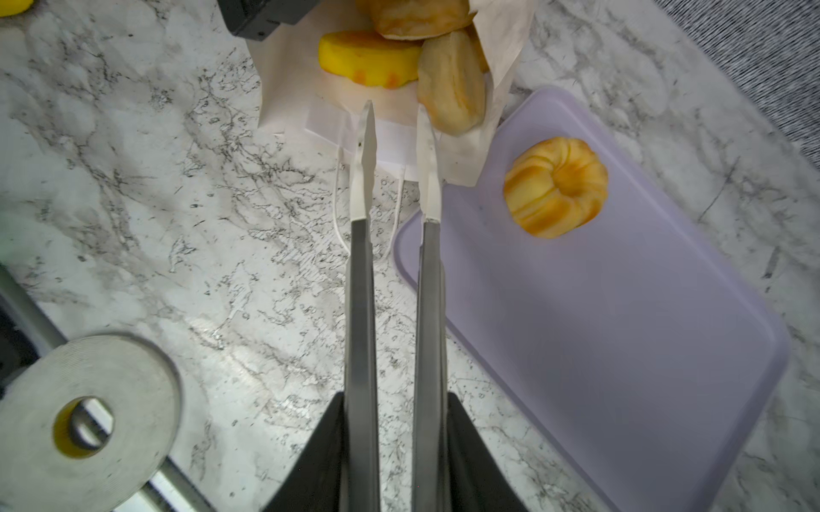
is the lilac tray seen at <622, 332> within 60cm of the gripper fingertips, measured straight-line? Return a boolean.

true

In the image, which vertical direction moves the gripper away from the tan roll seen at <453, 84>?

down

Should the gripper move right or left so that it ends up farther from the tan roll seen at <453, 84>?

left

Should the robot shift its gripper right or left to close the space between the gripper and the white tape roll seen at <89, 421>?

left

Looking from the tan roll seen at <453, 84> in the image, is the white tape roll seen at <89, 421> up or down?

down

